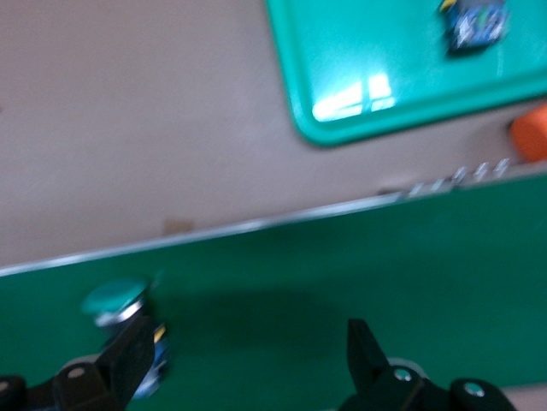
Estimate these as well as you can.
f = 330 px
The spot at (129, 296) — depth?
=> 234 millimeters
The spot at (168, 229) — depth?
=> 312 millimeters
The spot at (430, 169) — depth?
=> 290 millimeters
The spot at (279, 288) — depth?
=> 235 millimeters
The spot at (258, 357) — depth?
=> 241 millimeters
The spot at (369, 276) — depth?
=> 230 millimeters
